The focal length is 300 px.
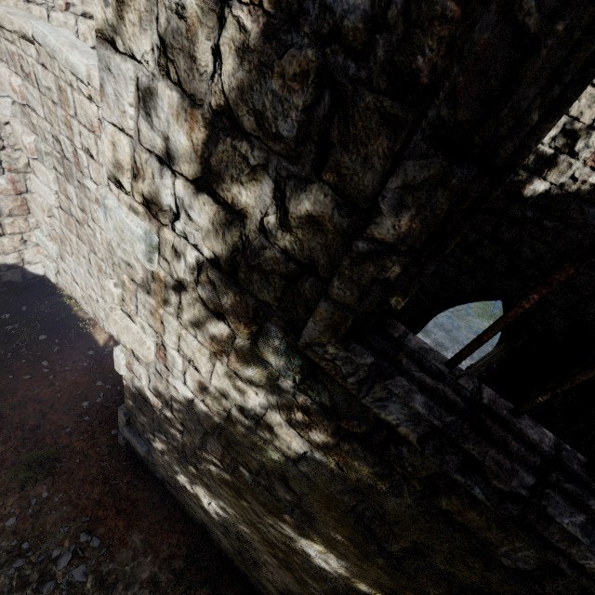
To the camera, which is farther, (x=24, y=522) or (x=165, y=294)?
(x=24, y=522)

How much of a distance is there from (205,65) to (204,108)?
0.17m

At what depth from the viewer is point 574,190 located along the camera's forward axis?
488 centimetres

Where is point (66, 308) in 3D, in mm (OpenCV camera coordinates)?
(-5900, 273, 7598)

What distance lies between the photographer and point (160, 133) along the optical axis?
66.9 inches

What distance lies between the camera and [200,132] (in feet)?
5.04

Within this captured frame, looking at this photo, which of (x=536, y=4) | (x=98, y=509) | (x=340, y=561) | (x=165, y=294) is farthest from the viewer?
(x=98, y=509)

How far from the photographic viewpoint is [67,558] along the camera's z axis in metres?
4.53

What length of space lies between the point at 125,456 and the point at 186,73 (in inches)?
256

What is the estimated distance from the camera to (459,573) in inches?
72.8

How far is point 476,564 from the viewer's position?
5.69 feet

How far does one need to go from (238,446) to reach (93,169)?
184 inches

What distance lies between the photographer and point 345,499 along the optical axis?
224 cm

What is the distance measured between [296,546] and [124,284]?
10.5ft

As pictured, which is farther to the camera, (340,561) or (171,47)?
(340,561)

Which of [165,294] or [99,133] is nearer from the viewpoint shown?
[165,294]

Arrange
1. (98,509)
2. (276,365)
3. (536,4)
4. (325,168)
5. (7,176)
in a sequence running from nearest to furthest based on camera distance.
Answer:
(536,4) < (325,168) < (276,365) < (98,509) < (7,176)

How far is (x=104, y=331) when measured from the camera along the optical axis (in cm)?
748

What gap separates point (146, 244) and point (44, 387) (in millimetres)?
6121

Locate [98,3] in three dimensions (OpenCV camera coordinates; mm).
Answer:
(-1041, -1536, 1553)

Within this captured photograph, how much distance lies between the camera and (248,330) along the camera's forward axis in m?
2.02

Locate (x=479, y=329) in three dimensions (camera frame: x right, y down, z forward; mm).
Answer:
(10510, 1855, 17203)

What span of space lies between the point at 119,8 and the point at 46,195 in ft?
19.2
